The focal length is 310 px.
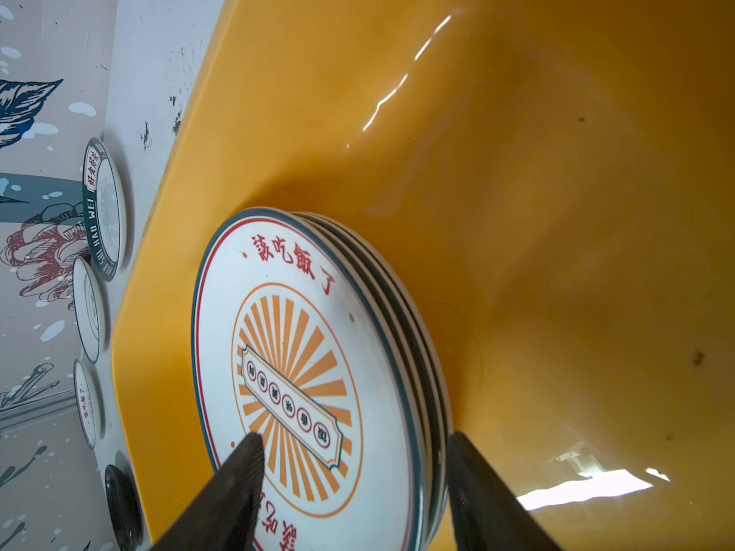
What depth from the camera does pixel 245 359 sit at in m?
0.184

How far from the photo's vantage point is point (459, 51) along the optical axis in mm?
120

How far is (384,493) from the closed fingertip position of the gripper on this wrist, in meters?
0.035

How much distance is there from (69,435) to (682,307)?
1.136m

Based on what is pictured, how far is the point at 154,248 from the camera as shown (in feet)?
0.556

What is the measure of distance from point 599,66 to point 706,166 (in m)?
0.040

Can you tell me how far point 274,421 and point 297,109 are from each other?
0.485 feet

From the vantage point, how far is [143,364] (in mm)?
243

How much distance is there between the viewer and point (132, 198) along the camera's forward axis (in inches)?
14.97

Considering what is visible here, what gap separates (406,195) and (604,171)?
7.2 cm

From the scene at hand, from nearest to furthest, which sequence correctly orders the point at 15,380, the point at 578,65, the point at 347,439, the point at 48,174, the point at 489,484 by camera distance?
the point at 489,484 < the point at 578,65 < the point at 347,439 < the point at 48,174 < the point at 15,380

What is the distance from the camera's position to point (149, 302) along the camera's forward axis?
0.207 m

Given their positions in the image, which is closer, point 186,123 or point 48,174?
point 186,123

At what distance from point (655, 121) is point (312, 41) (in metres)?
0.110

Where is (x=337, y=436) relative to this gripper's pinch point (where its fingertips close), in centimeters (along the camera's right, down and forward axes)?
(-0.8, 1.6, 4.0)

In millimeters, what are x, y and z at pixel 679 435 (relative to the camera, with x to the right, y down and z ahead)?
(93, 45, 97)

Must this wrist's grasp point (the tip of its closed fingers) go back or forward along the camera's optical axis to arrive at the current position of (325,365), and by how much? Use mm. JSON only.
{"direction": "forward", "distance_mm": 41}

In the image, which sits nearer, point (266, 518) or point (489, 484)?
point (489, 484)

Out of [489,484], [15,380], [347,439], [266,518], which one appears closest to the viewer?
[489,484]

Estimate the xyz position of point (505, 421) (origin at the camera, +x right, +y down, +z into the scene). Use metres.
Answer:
(0.055, 0.055, 0.128)

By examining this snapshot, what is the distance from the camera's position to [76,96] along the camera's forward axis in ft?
1.289

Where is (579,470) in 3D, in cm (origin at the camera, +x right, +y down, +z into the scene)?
(7.6, 6.5, 11.4)

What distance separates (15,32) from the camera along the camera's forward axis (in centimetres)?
32.7

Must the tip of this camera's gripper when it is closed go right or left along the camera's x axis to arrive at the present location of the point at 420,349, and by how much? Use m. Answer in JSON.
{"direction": "right", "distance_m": 0.024}

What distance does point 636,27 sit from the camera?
9.1 centimetres

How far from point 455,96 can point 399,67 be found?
26 millimetres

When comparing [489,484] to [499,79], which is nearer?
[489,484]
